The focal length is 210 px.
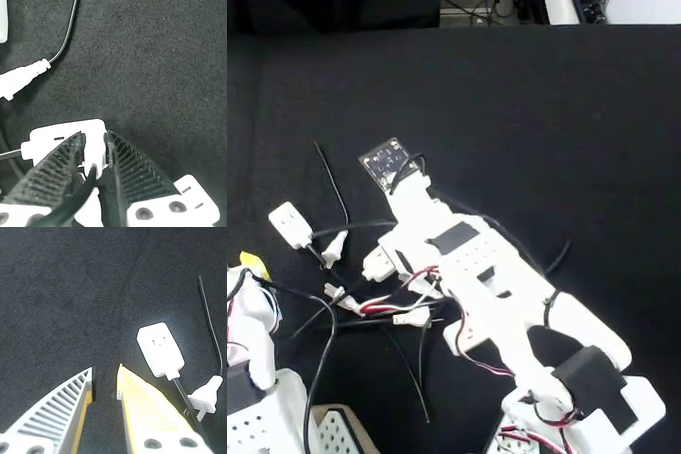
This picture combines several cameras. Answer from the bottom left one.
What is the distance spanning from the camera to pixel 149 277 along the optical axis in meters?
0.27

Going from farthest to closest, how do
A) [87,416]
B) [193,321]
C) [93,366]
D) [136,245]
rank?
[136,245] → [193,321] → [93,366] → [87,416]

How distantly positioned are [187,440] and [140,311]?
0.18 metres

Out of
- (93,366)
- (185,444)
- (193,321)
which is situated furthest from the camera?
(193,321)

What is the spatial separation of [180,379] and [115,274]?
14.8cm

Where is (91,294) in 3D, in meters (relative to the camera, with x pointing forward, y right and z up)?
(0.256, -0.026, 0.056)

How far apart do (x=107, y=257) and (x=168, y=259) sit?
8.0cm

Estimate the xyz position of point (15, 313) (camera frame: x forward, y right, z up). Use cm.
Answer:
(24.0, -11.0, 3.1)

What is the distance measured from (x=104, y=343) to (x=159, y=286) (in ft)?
0.34

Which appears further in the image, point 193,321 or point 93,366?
point 193,321

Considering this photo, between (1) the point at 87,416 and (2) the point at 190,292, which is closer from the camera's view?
(1) the point at 87,416

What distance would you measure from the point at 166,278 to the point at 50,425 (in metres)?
0.24

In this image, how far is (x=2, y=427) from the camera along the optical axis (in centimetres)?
18.6

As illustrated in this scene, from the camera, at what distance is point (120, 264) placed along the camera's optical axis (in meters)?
0.28

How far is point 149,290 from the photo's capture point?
262 millimetres

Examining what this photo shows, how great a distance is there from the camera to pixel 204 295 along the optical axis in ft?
0.85

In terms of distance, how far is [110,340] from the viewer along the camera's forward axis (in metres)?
0.23

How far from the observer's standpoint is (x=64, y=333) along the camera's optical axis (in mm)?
230

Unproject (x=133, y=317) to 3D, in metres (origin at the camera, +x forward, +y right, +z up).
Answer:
(0.244, 0.022, 0.026)

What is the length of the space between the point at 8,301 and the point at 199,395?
0.734 feet

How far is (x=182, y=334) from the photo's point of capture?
0.24 meters

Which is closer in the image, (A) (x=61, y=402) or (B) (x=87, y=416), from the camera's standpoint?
(A) (x=61, y=402)

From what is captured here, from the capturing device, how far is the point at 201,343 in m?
0.23
